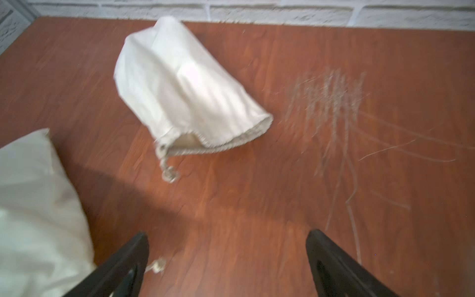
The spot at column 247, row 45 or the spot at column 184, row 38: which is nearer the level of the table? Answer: The spot at column 247, row 45.
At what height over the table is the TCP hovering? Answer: 129 mm.
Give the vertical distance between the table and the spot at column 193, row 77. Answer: 65 mm.
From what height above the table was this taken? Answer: 236 mm.
